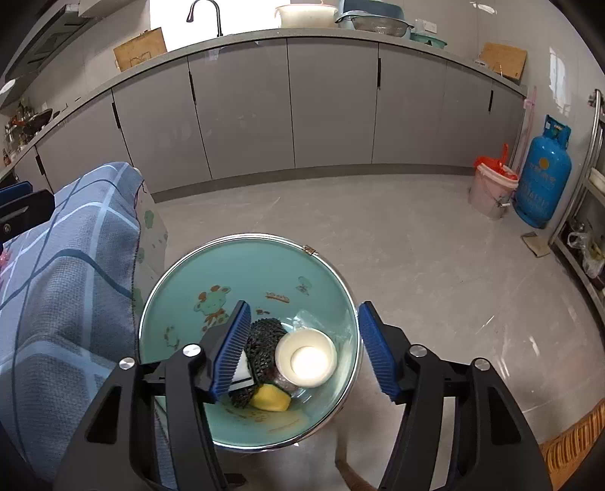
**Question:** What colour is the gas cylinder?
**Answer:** Blue

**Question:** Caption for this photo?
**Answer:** A robot gripper reaches over an open bin with a few discarded items in a kitchen.

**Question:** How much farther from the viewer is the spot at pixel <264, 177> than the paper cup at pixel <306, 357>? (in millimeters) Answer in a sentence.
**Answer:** The depth of the spot at pixel <264, 177> exceeds that of the paper cup at pixel <306, 357> by 874 millimetres.

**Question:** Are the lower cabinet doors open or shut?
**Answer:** The lower cabinet doors are shut.

